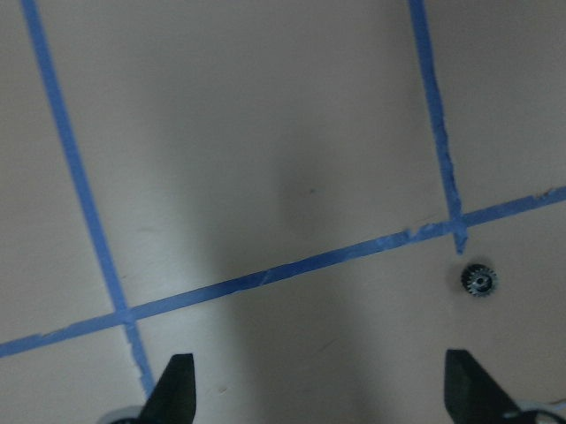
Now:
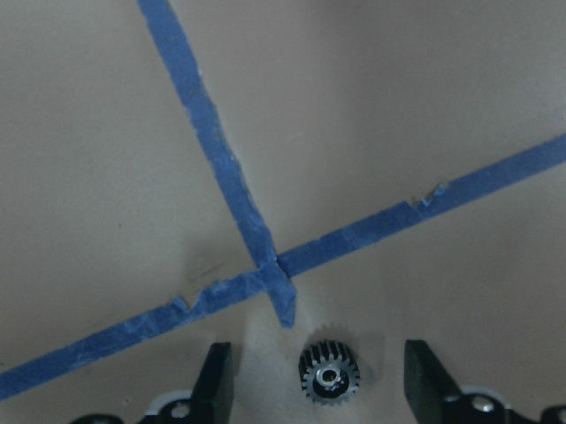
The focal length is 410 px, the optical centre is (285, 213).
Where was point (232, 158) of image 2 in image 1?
[449, 161]
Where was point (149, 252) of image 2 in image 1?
[398, 203]
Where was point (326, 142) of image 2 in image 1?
[498, 160]
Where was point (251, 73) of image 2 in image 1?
[467, 121]
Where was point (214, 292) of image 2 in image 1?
[426, 229]
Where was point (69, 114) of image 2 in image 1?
[376, 130]
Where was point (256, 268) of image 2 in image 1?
[450, 220]
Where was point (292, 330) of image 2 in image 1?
[461, 256]
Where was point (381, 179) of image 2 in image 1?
[522, 182]
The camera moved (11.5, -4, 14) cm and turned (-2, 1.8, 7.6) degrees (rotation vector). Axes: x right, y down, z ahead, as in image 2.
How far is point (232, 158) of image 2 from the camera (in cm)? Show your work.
Match in image 1: (449, 161)
Lens distortion: small
Without the rotation = (449, 161) rotated by (2, -1.8, -7.6) degrees = (426, 127)
Disparity in x = 426 − 232 = 194 px
Pixels from centre = 426 − 285 = 141 px
Depth = (focal length × move right − pixels from centre × move ahead) / disparity = (410 × 11.5 − 141 × 14) / 194 = (4715 − 1974) / 194 = 2741 / 194 = 14.1 cm
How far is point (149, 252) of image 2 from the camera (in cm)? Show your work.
Match in image 1: (398, 203)
Lens distortion: small
Without the rotation = (398, 203) rotated by (2, -1.8, -7.6) degrees = (381, 175)
Disparity in x = 381 − 149 = 232 px
Pixels from centre = 381 − 285 = 96 px
Depth = (focal length × move right − pixels from centre × move ahead) / disparity = (410 × 11.5 − 96 × 14) / 232 = (4715 − 1344) / 232 = 3371 / 232 = 14.5 cm
